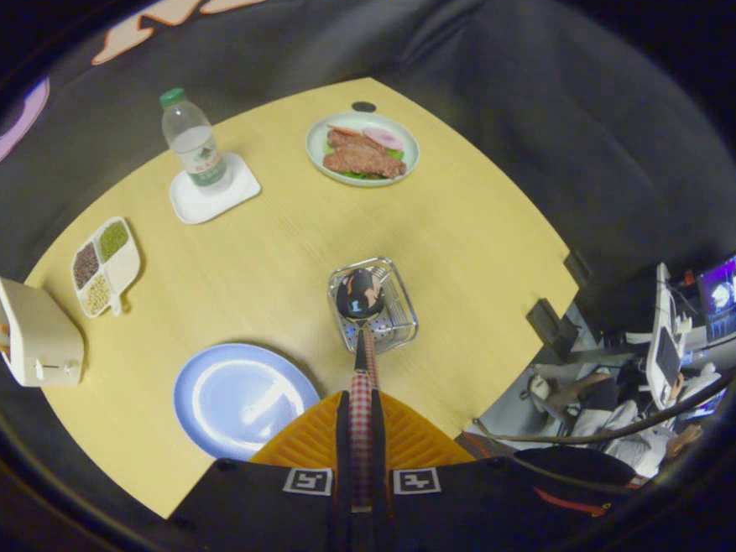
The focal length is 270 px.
Q1. Depth to point (303, 424), please. Tell me briefly.
A1. The depth is 98 mm.

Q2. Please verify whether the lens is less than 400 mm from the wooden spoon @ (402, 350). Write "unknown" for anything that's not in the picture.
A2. unknown

Q3. How far into the scene is the blue plate @ (242, 399), counting from the camera? Tell me briefly. Write "unknown" for anything that's not in the picture.
A3. 300 mm from the camera.

